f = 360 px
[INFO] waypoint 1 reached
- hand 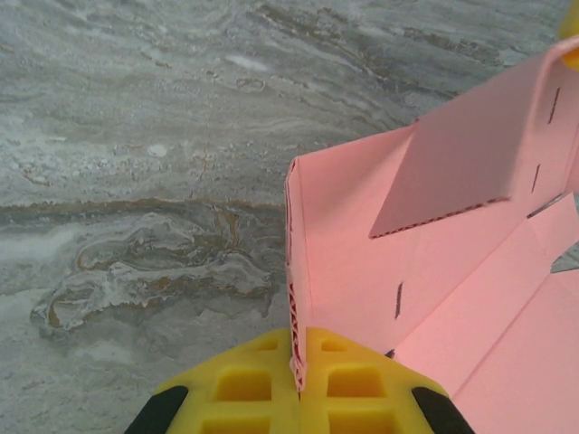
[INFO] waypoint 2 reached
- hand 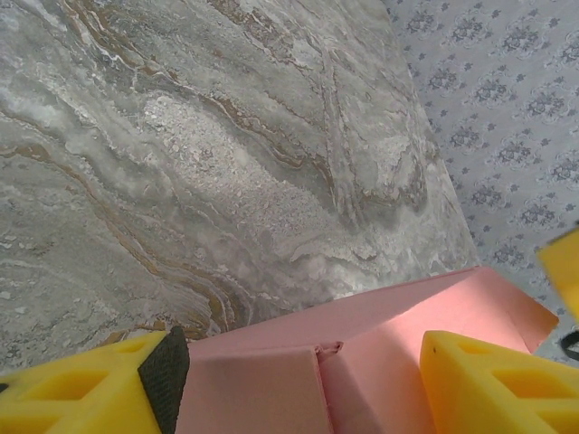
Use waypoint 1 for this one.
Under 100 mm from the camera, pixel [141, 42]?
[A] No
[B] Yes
A
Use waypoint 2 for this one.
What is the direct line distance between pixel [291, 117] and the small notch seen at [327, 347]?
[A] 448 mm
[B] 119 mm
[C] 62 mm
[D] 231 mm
D
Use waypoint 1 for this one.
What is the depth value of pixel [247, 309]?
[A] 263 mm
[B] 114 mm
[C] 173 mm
C
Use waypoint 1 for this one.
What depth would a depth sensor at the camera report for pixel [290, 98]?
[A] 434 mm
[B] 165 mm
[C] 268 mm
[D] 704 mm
C
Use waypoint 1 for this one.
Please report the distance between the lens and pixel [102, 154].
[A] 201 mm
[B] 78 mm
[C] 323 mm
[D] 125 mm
A
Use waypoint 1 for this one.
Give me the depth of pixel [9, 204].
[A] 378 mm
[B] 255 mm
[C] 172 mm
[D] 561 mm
C
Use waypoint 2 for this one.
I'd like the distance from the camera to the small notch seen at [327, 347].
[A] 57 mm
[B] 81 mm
B
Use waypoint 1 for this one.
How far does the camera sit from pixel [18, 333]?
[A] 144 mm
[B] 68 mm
A
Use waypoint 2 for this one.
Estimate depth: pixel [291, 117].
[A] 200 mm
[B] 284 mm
B
